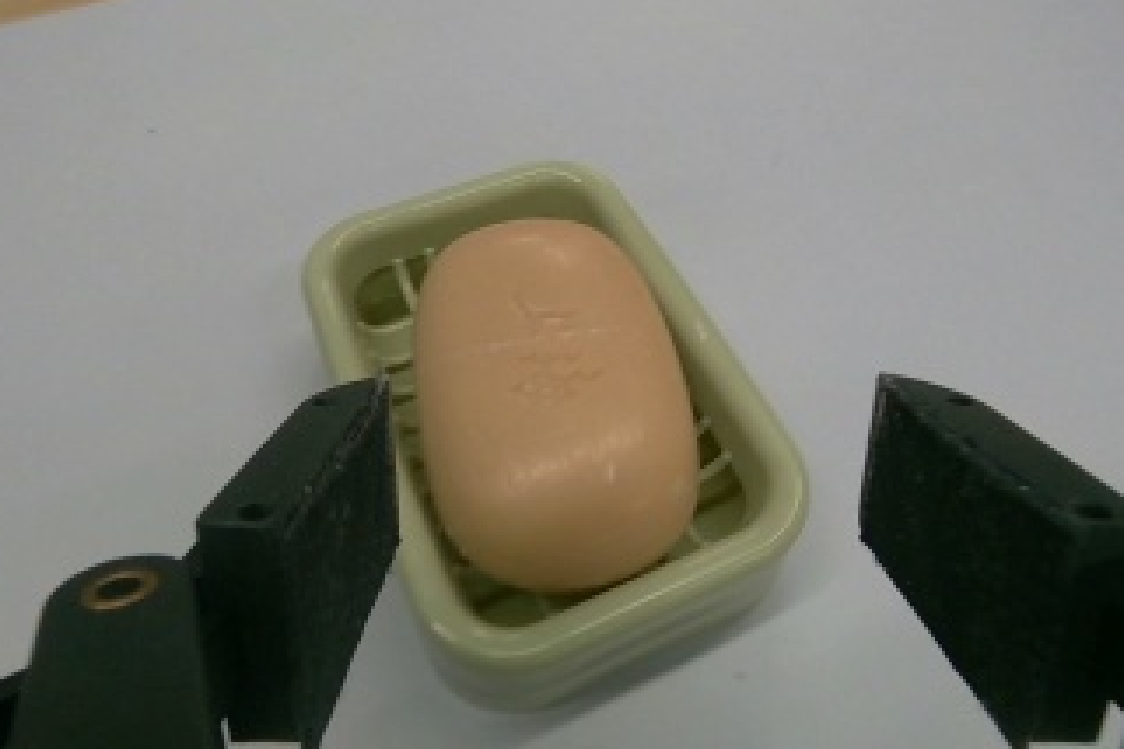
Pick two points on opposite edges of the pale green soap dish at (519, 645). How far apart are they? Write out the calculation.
True size ≈ 12.1 cm
Edges: (475, 183), (651, 652)
Size in pixels = sqrt((651 - 475)^2 + (652 - 183)^2) = 501 px
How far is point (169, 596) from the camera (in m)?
0.063
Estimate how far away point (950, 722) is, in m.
0.158
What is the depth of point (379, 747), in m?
0.156
